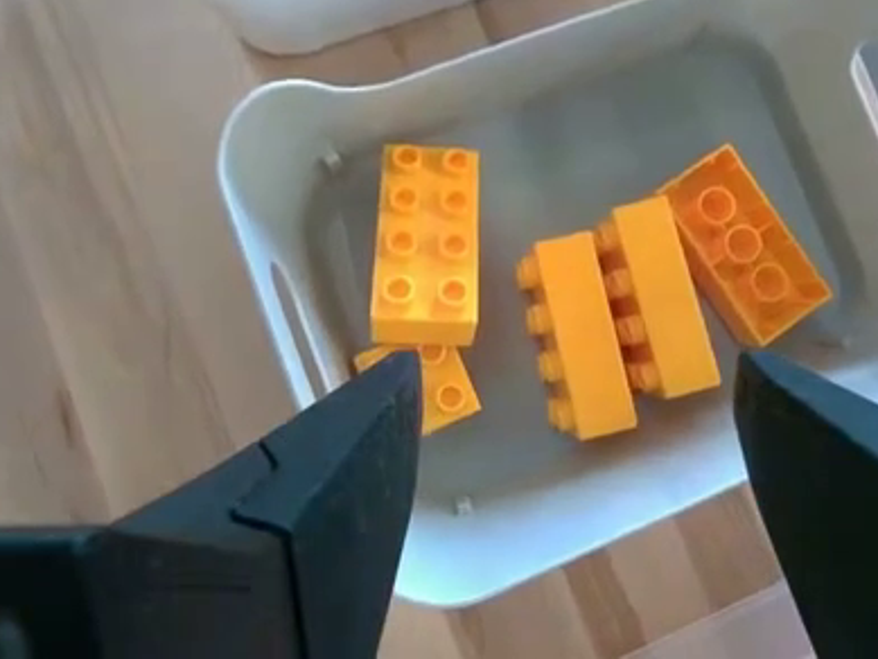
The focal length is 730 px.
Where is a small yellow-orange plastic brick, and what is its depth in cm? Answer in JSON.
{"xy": [560, 278], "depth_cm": 23.4}
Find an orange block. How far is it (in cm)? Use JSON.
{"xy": [450, 398], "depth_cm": 23.6}
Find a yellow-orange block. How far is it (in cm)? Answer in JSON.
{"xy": [752, 267], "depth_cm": 25.6}
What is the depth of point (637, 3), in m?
0.238
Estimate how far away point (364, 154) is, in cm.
26.5
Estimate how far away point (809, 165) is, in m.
0.270
